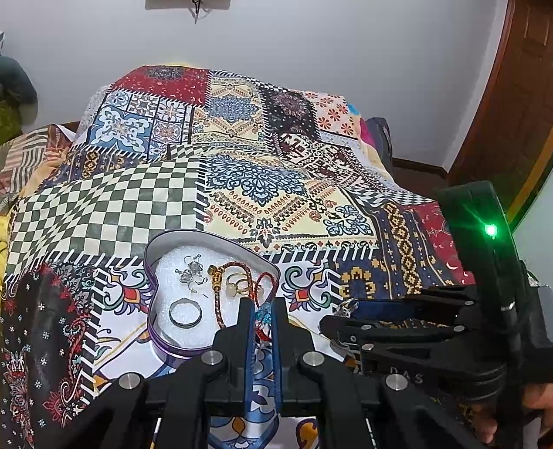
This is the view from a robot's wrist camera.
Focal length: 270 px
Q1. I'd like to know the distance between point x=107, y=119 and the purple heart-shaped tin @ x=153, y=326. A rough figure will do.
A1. Approximately 0.47 m

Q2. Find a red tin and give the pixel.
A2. This photo doesn't show any red tin.

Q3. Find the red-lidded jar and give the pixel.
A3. This photo doesn't show any red-lidded jar.

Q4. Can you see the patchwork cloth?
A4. Yes

